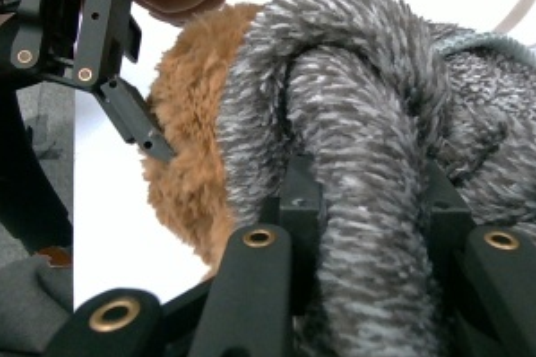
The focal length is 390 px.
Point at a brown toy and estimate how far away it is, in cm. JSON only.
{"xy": [189, 191], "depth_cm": 14.1}
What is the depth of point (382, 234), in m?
0.070
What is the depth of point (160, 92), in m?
0.154
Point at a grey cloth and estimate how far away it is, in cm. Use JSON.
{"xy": [370, 88], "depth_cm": 8.4}
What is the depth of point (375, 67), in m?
0.086
